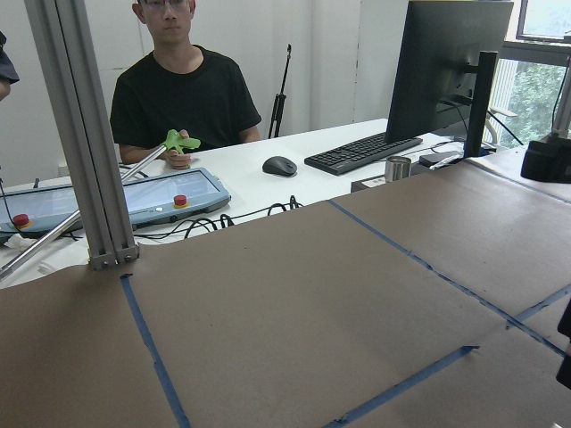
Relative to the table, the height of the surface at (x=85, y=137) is 20 cm.
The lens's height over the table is 36 cm.
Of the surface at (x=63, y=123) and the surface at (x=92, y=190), the surface at (x=63, y=123) is higher.
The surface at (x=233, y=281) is 0 cm above the table.
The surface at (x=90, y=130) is 21 cm above the table.
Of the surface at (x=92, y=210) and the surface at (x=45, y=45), the surface at (x=45, y=45) is higher.
